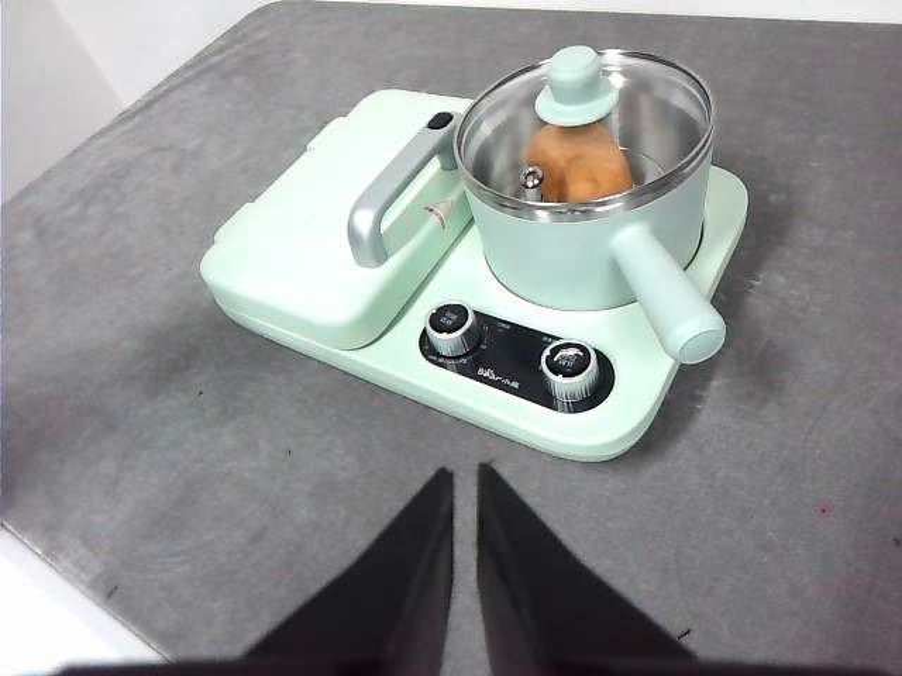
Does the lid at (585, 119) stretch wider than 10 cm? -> no
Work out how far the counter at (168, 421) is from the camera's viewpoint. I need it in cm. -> Around 51.0 cm.
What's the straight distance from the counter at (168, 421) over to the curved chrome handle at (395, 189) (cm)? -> 26.7 cm
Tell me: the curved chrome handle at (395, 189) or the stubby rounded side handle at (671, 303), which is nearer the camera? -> Going with the stubby rounded side handle.
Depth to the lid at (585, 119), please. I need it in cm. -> Estimated at 37.8 cm.
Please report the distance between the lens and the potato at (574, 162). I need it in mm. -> About 385 mm from the camera.
